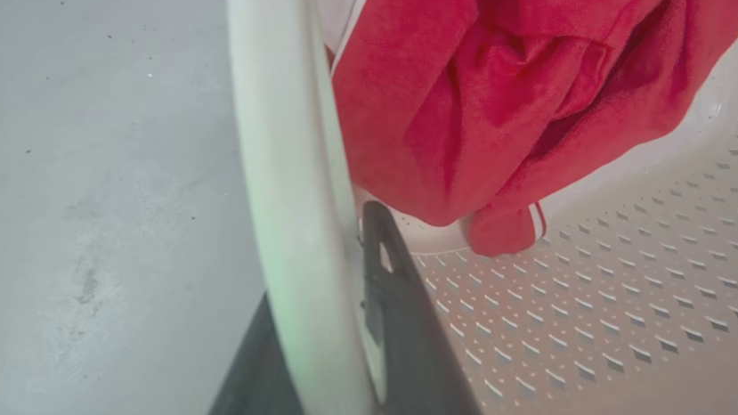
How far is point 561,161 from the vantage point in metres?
0.211

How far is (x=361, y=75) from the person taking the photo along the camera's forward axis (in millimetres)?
182

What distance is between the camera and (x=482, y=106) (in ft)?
0.612

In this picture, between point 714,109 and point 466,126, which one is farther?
point 714,109

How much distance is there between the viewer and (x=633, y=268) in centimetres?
24.7

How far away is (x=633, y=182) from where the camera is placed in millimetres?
294

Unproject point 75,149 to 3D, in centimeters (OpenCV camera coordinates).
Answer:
(-16.1, -3.2, 23.2)

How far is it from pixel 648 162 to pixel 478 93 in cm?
18.0

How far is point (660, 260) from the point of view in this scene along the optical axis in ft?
0.809

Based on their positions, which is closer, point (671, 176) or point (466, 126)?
point (466, 126)

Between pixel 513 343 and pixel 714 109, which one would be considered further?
pixel 714 109

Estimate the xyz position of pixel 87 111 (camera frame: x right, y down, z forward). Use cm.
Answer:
(-15.2, -5.2, 22.9)

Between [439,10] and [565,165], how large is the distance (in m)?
0.097

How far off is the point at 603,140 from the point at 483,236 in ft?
0.285

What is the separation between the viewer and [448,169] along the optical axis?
0.199 m

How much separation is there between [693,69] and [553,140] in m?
0.062

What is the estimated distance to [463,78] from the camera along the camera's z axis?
185mm

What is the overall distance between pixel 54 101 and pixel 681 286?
0.346 m

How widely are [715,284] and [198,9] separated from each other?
0.992 ft

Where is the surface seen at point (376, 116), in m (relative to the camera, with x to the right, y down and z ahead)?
(0.003, -0.040, 0.189)

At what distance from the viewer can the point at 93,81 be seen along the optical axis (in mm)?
225
